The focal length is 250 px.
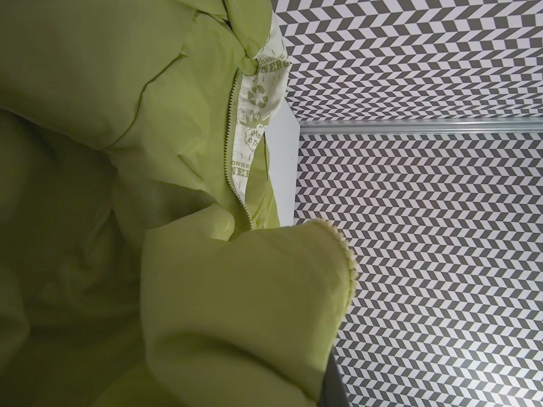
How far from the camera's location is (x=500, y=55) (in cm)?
44.5

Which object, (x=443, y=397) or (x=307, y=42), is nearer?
(x=307, y=42)

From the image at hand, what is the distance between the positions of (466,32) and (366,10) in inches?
7.45

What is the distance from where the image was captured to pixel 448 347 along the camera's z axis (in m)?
0.651

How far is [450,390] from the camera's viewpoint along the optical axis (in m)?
0.645

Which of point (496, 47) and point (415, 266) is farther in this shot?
point (415, 266)

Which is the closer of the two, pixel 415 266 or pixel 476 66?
pixel 476 66

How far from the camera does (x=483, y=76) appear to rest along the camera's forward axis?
50.7 cm

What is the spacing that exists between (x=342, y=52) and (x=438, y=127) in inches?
15.40

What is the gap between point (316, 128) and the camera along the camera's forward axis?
0.822 m

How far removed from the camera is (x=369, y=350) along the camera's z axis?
73.9 centimetres

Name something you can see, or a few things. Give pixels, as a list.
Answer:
- zipper (232,128)

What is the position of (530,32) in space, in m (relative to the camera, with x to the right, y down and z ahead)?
(0.449, -0.282, 0.385)

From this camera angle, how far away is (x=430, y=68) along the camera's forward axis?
516 mm

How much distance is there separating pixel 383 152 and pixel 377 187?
0.103m

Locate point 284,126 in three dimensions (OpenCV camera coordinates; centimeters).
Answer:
(4.7, -20.9, 74.2)

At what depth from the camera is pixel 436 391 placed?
0.660 metres

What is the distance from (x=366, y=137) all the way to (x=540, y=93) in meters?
0.416
